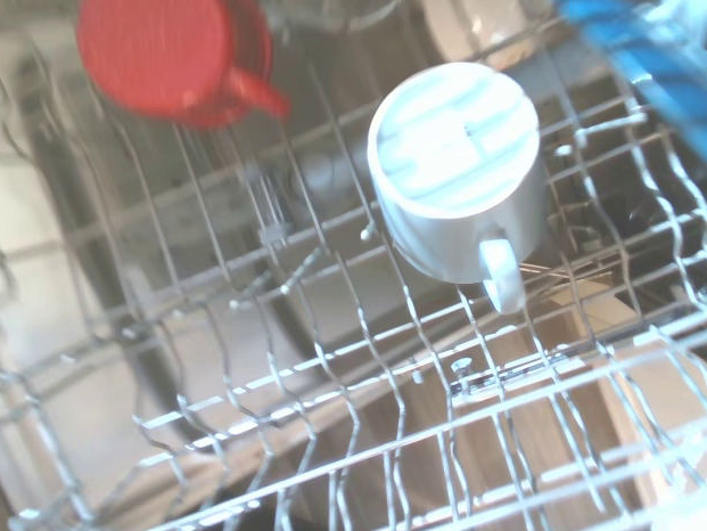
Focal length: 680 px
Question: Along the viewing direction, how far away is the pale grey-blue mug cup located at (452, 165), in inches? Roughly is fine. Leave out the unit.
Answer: 12

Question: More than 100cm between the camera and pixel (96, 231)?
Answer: No.

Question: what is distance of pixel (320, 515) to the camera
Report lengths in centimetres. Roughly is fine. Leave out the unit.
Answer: 107

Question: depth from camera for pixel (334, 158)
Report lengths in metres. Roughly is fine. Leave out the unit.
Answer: 0.42

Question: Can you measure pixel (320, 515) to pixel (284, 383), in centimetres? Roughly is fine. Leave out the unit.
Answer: 53

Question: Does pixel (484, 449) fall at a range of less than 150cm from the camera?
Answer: Yes.

